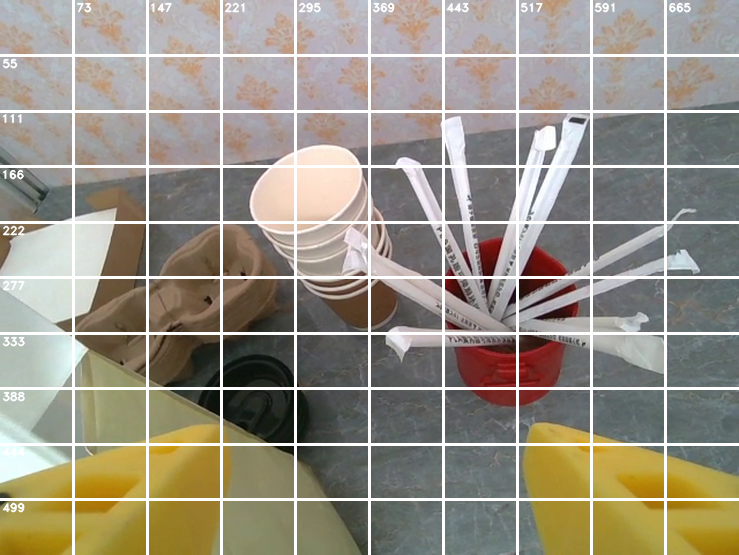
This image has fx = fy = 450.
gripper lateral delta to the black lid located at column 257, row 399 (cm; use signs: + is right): -10.6
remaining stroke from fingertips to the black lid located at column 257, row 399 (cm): 24.8
